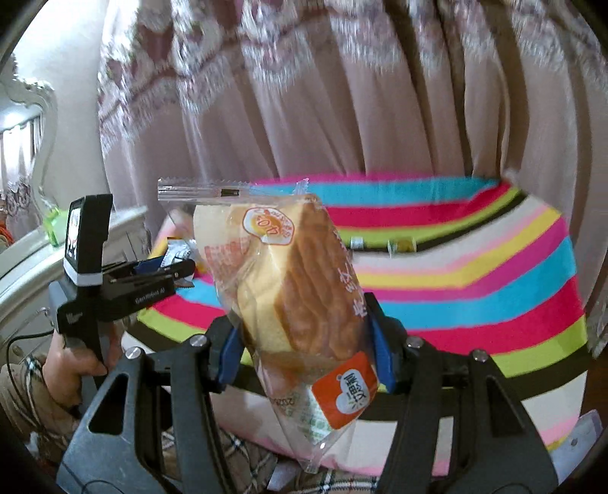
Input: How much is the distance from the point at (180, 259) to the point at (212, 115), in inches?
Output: 23.1 in
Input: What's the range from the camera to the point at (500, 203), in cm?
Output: 41.7 cm
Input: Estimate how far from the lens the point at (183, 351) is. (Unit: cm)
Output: 6.8 cm
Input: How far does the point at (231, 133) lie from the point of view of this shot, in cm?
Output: 66.7 cm
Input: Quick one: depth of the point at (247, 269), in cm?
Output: 9.2 cm
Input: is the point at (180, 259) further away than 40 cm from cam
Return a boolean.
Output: false
